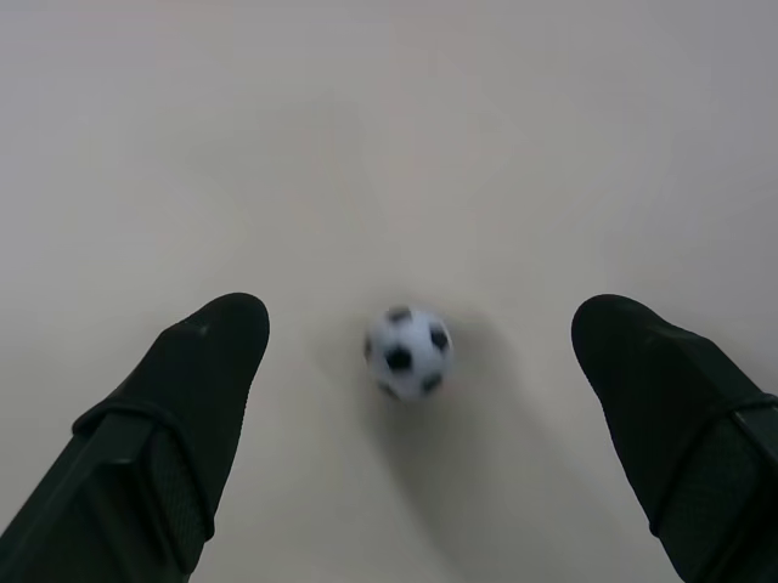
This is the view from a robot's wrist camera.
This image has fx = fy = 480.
Q: What's the soccer ball located at (409,351)'s width?
(a) 1.1 cm
(b) 0.5 cm
(c) 2.2 cm
A: c
Q: What's the range from the camera to the soccer ball located at (409,351)?
(a) 4.3 cm
(b) 8.6 cm
(c) 6.1 cm
(d) 12.0 cm
A: d
